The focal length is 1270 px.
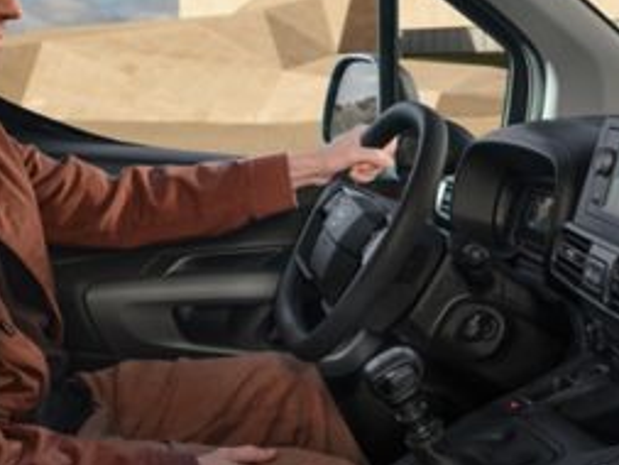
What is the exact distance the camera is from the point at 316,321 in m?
2.19

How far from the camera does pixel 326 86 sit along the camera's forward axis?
2.78 meters

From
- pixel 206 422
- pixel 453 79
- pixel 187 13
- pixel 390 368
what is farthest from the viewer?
pixel 187 13

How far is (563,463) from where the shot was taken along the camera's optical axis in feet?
5.22

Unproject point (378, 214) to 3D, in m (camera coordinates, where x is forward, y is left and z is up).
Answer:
(2.06, -0.11, 0.03)

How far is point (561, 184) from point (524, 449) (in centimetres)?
38

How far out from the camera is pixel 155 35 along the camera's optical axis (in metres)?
14.6

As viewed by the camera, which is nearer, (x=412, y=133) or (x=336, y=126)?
(x=412, y=133)

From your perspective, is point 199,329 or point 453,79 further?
point 453,79

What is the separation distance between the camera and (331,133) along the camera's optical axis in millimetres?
2700

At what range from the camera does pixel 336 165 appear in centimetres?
226

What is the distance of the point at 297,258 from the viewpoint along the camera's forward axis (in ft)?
7.62

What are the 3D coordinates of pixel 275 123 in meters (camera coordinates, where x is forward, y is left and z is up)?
(12.21, 0.33, 1.04)

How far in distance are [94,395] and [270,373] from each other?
0.96 feet

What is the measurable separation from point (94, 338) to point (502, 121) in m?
1.01

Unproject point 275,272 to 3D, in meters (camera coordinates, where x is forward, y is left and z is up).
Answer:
(2.62, 0.07, -0.08)

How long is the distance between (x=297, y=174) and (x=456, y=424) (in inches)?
23.9

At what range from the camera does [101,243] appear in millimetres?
2329

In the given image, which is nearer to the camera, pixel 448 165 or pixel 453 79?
pixel 448 165

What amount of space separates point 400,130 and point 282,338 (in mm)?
414

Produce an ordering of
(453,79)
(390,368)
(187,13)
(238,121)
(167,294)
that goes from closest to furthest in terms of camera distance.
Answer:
(390,368), (167,294), (453,79), (238,121), (187,13)

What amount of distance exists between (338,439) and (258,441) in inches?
5.2

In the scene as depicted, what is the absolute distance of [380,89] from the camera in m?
2.77
